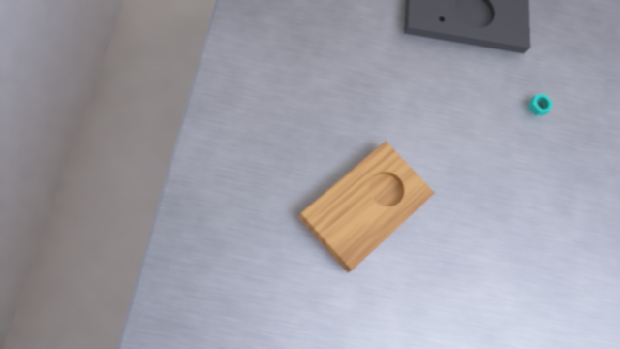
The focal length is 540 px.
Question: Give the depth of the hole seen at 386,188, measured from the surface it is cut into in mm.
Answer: 6

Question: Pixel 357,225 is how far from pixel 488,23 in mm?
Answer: 177

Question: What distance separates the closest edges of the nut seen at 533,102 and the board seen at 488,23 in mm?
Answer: 34

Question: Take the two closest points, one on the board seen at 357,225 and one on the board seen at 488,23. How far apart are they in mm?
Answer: 85

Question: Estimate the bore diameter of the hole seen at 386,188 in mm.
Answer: 22

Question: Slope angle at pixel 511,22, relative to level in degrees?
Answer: 0

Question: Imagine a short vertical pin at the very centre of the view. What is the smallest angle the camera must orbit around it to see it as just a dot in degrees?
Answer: 19

